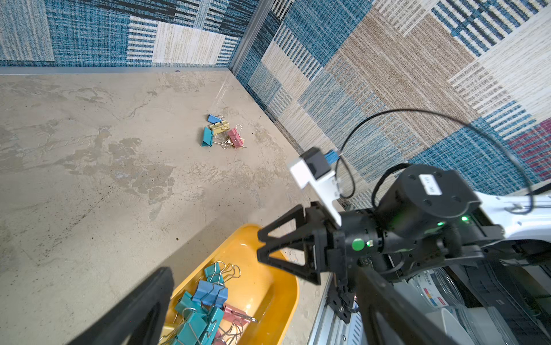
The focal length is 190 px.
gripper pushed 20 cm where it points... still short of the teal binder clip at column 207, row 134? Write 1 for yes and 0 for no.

1

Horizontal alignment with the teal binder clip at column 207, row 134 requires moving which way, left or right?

Left

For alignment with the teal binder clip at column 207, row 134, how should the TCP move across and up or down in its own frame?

15.2 cm left, then 6.7 cm down

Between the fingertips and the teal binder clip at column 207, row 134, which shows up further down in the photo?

The fingertips

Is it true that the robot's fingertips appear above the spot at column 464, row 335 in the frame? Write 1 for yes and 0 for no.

1

